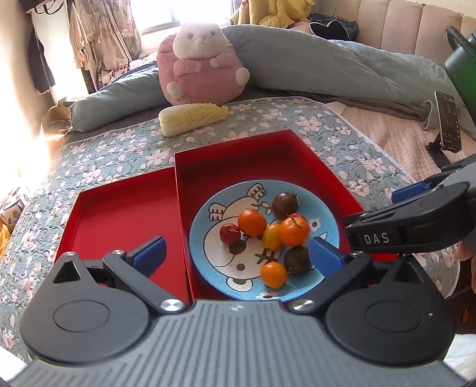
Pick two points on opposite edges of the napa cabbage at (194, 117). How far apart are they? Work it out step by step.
Physical size ≈ 7.3 cm
Endpoints: (190, 103), (197, 128)
Apparent size = √((197 − 190)² + (128 − 103)²) = 26 px
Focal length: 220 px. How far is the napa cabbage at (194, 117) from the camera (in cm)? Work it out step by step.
Depth = focal length × physical size / apparent size = 220 × 7.3 / 26 = 61.8 cm
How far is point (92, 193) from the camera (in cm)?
40.9
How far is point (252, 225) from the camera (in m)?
0.303
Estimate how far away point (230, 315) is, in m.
0.053
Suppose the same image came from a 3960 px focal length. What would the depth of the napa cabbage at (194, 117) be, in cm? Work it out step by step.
Depth = focal length × physical size / apparent size = 3960 × 7.3 / 26 = 1111.8 cm
